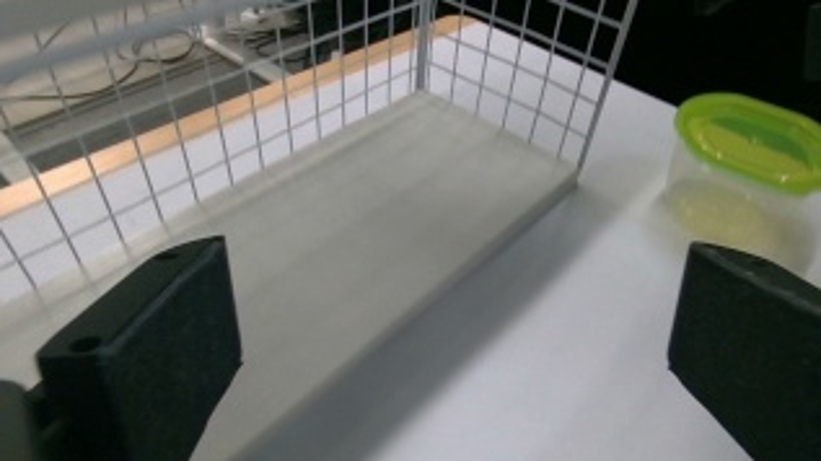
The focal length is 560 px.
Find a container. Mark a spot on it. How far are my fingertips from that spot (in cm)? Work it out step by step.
Where the fingertips would meet: at (467, 295), depth ≈ 11.2 cm
Container: at (757, 156), depth ≈ 35.5 cm
Forward = object depth - fingertip depth = 35.5 - 11.2 = 24.3 cm
Right of the fingertips ≈ 20.6 cm
Down from the fingertips ≈ -8.4 cm
Total distance = √(forward² + right² + down²) = √(24.3² + 20.6² + (-8.4)²) = 32.9 cm
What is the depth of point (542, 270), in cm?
35.7
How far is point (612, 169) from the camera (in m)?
0.44
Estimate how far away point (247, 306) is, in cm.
29.9
